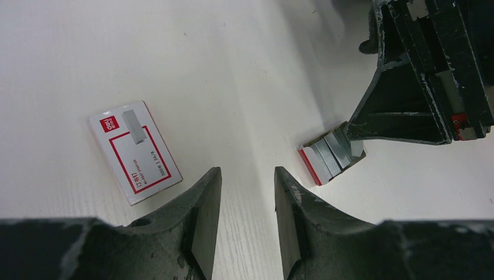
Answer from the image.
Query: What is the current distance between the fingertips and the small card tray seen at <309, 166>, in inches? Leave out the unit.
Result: 4.1
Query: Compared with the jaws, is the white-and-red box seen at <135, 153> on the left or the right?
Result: left
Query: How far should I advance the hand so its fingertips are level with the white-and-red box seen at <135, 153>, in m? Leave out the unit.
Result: 0.026
